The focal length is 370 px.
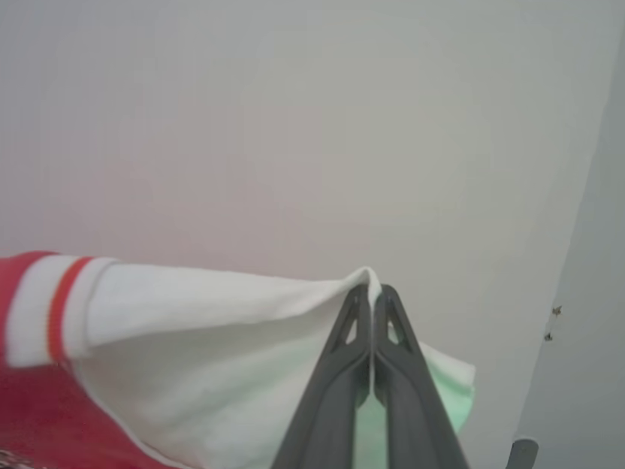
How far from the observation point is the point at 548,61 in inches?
12.02

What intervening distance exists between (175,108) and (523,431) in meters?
0.494

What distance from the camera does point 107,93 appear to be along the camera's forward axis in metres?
0.303

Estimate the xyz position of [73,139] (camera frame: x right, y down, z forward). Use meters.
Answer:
(-0.185, -0.074, 0.316)

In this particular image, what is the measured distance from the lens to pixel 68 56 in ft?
0.972

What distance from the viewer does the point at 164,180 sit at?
0.320 metres

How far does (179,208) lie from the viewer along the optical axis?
32.7cm

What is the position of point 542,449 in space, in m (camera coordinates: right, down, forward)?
(0.282, 0.266, 0.420)

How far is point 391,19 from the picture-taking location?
0.303 m

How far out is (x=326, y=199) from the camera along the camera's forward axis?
0.314 meters

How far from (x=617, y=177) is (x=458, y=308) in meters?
0.210

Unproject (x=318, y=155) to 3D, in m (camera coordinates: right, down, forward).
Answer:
(0.006, -0.064, 0.304)

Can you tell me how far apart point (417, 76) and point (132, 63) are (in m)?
0.217

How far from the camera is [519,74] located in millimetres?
312

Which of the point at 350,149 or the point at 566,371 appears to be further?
the point at 566,371

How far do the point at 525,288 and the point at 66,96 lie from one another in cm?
41.8

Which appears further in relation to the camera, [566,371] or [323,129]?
[566,371]

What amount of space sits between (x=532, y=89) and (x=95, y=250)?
412 mm

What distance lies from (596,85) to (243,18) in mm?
319

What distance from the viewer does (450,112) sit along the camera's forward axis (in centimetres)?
28.5
